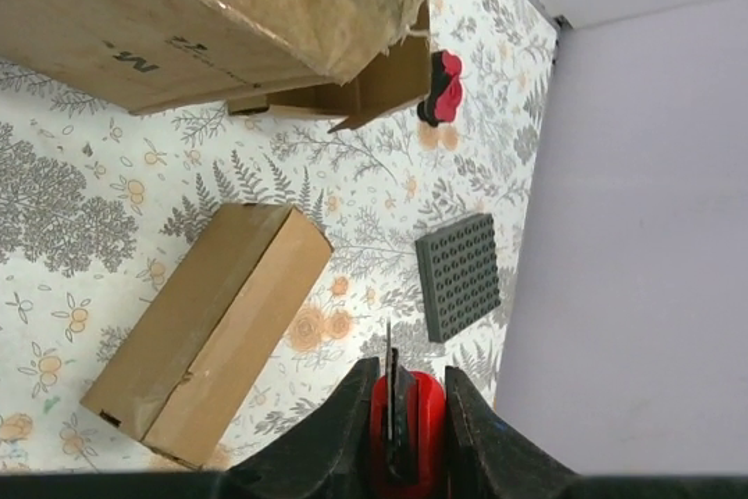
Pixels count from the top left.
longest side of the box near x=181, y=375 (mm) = 173
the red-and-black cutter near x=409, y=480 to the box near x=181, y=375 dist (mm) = 256
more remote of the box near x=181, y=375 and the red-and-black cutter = box
